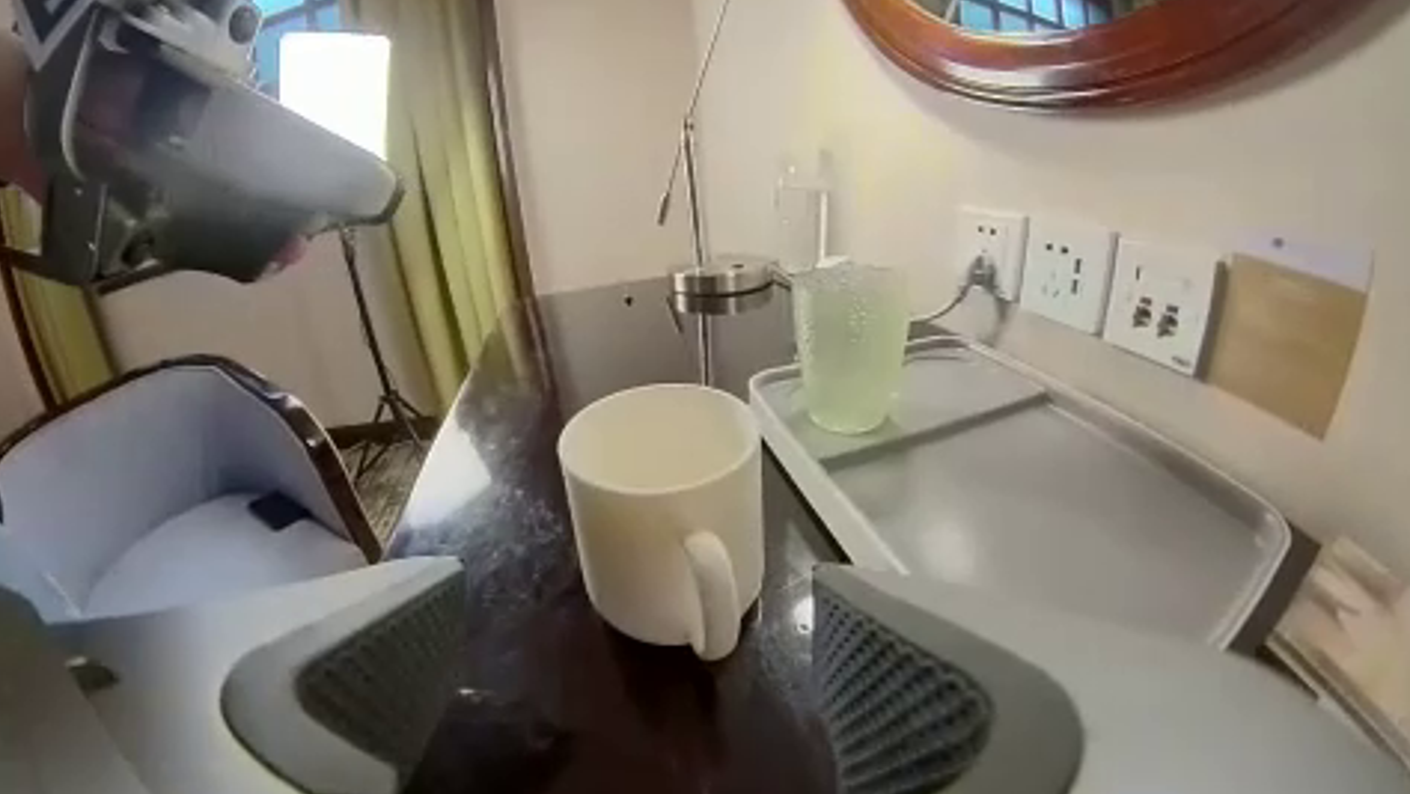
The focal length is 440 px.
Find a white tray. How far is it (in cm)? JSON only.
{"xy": [998, 477], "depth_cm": 22.1}
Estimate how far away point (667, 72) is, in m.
1.231
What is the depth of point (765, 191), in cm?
92.8
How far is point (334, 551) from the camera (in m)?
0.679
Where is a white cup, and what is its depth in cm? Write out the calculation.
Location: (658, 462)
Edge pixels: (657, 388), (665, 644)
Apparent span = √((665 − 657)² + (644 − 388)²) = 256 px
Actual span ≈ 11.2 cm
Distance from the camera = focal length × actual span / apparent span = 440 × 11.2 / 256 = 19.2 cm
